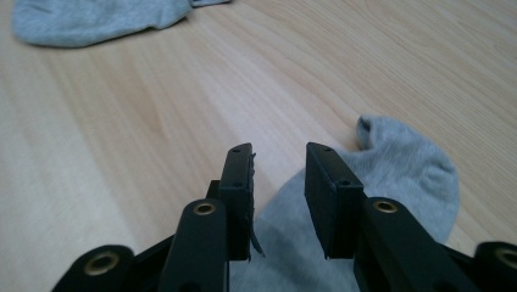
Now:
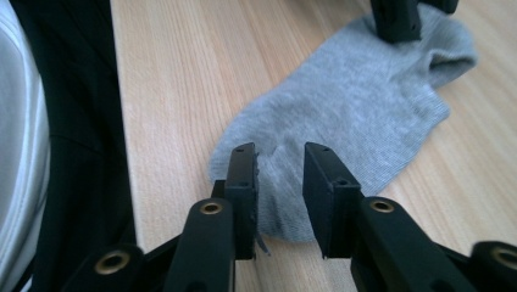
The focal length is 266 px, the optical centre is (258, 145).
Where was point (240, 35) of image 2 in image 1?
[54, 108]
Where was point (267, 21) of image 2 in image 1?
[83, 84]
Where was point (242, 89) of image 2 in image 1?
[57, 166]
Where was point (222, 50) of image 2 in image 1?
[33, 129]
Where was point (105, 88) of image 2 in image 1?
out of view
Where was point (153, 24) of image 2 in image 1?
out of view
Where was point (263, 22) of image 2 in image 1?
[79, 86]
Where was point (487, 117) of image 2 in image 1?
[303, 123]
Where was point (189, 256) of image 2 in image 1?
on the gripper
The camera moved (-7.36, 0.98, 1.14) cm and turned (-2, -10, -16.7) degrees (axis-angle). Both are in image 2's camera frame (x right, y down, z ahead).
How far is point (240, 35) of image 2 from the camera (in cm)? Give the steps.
In image 1: (54, 108)
Lens distortion: small
Without the rotation = (54, 108) rotated by (2, 10, 16.7) degrees = (136, 57)
Parallax in x = 136 - 240 = -104 px
Pixels from centre = 136 - 258 = -122 px
Depth = (focal length × move right - pixels from centre × move ahead) / parallax = (266 × (-7.36) - (-122) × 1.14) / (-104) = (-1957.76 - (-139.08)) / (-104) = -1818.68 / (-104) = 17.5 cm
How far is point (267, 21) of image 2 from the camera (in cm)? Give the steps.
In image 1: (83, 84)
Lens distortion: small
Without the rotation = (83, 84) rotated by (2, 10, 16.7) degrees = (165, 42)
Parallax in x = 165 - 267 = -102 px
Pixels from centre = 165 - 258 = -93 px
Depth = (focal length × move right - pixels from centre × move ahead) / parallax = (266 × (-7.36) - (-93) × 1.14) / (-102) = (-1957.76 - (-106.02)) / (-102) = -1851.74 / (-102) = 18.2 cm
